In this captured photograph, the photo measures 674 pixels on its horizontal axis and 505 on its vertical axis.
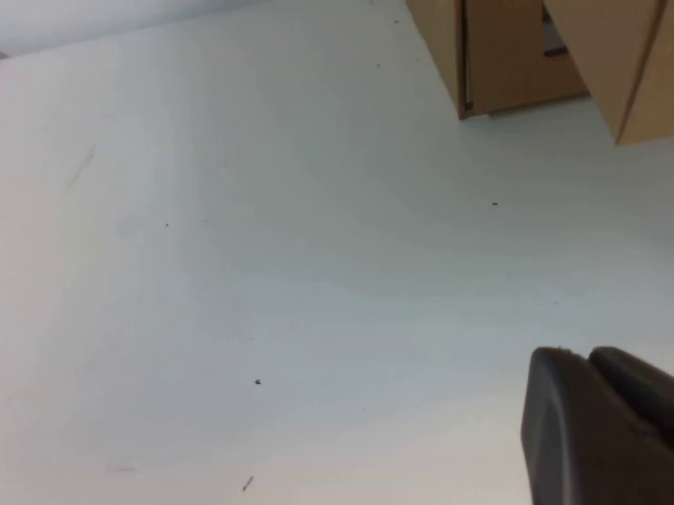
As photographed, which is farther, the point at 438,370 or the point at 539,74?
the point at 539,74

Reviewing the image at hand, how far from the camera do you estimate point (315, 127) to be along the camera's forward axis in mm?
457

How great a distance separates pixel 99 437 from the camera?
28.3 centimetres

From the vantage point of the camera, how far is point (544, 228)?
335mm

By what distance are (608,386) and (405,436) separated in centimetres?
16.6

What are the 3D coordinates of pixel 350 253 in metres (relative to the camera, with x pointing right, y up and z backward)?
(0.011, 0.004, -0.347)

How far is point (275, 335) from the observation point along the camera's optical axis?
0.310 m

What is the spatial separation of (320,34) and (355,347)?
0.381m

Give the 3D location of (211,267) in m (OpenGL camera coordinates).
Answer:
(-0.067, -0.004, -0.358)

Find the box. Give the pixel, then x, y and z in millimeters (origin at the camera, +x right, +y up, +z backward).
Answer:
[516, 63], at (115, 122, -397)

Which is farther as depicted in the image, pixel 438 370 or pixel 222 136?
pixel 222 136

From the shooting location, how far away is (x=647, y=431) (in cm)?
8.6

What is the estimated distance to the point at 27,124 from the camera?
544 millimetres

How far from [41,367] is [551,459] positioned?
286 millimetres

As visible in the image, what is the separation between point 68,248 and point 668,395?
367 millimetres

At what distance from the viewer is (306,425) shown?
0.268 metres

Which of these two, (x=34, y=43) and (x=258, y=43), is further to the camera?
(x=34, y=43)

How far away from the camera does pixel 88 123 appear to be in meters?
0.525
